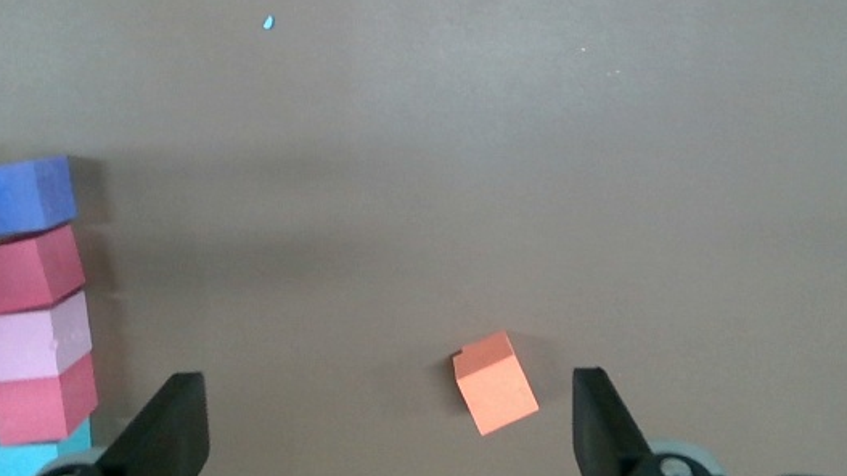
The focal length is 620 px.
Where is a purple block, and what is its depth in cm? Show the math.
Location: (31, 344)
Endpoints: (30, 312), (48, 377)
Apparent span = sqrt((48 - 30)^2 + (377 - 312)^2) = 67 px
Physical span: about 6.1 cm
Depth = focal length * physical span / apparent span = 620 * 6.1 / 67 = 56.4 cm
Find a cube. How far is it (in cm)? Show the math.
Location: (487, 372)
Endpoints: (475, 343), (509, 421)
Apparent span = sqrt((509 - 475)^2 + (421 - 343)^2) = 85 px
Physical span: about 7.8 cm
Depth = focal length * physical span / apparent span = 620 * 7.8 / 85 = 56.9 cm
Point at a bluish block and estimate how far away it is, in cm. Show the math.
Location: (23, 196)
Endpoints: (14, 164), (25, 233)
Apparent span = sqrt((25 - 14)^2 + (233 - 164)^2) = 70 px
Physical span: about 6.0 cm
Depth = focal length * physical span / apparent span = 620 * 6.0 / 70 = 53.1 cm
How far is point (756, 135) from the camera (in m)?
0.624
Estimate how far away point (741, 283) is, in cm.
63.8
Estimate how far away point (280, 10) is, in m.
0.592
